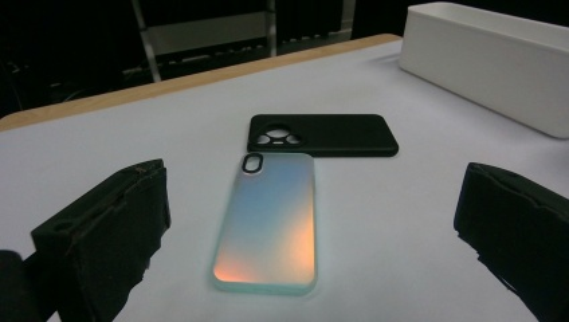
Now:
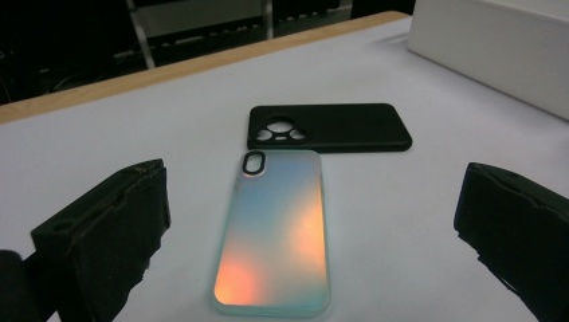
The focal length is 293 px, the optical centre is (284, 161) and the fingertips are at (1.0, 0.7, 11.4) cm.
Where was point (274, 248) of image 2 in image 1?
[268, 235]
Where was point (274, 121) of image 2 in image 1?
[273, 128]
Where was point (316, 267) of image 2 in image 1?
[305, 251]
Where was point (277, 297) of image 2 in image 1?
[269, 275]
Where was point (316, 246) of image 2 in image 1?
[306, 234]
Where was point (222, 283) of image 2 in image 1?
[220, 263]
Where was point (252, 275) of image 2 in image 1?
[248, 257]
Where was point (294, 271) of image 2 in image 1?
[285, 254]
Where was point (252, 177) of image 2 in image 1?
[251, 176]
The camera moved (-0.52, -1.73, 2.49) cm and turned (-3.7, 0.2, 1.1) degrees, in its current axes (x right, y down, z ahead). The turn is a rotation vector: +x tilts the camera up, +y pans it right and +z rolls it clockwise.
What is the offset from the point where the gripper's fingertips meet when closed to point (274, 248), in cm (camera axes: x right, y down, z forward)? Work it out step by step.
Match in image 1: (268, 235)
Lens distortion: small
Corrected for the turn = (268, 235) rotated by (3.7, -0.2, -1.1) degrees = (268, 215)
Parallax in y = 215 - 248 = -33 px
Pixels from centre = 215 - 161 = 54 px
Depth = (focal length * move down - pixels from centre * move ahead) / parallax = (293 * (-1.73) - 54 * 2.49) / (-33) = (-506.89 - 134.46) / (-33) = -641.35 / (-33) = 19.4 cm
Right of the camera = (x - centre x) * depth / focal length = (274 - 284) * 19.4 / 293 = -0.7 cm
Down from the camera = (y - centre y) * depth / focal length = (248 - 161) * 19.4 / 293 = 5.8 cm
From the fingertips = (right, down, depth) - fingertips = (-0.7, 5.8, 19.4) - (1.0, 0.7, 11.4) = (-1.7, 5.1, 8.0) cm
Between the fingers? no
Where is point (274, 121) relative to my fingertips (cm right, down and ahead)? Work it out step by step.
Match in image 1: (273, 128)
Lens distortion: small
Corrected for the turn = (273, 128) rotated by (3.7, -0.2, -1.1) degrees = (271, 109)
Parallax in y = 109 - 121 = -12 px
Pixels from centre = 109 - 161 = -52 px
Depth = (focal length * move down - pixels from centre * move ahead) / parallax = (293 * (-1.73) - (-52) * 2.49) / (-12) = (-506.89 - (-129.48)) / (-12) = -377.41 / (-12) = 31.5 cm
Right of the camera = (x - centre x) * depth / focal length = (274 - 284) * 31.5 / 293 = -1.1 cm
Down from the camera = (y - centre y) * depth / focal length = (121 - 161) * 31.5 / 293 = -4.3 cm
From the fingertips = (right, down, depth) - fingertips = (-1.1, -4.3, 31.5) - (1.0, 0.7, 11.4) = (-2.1, -5.0, 20.1) cm
Between the fingers? no
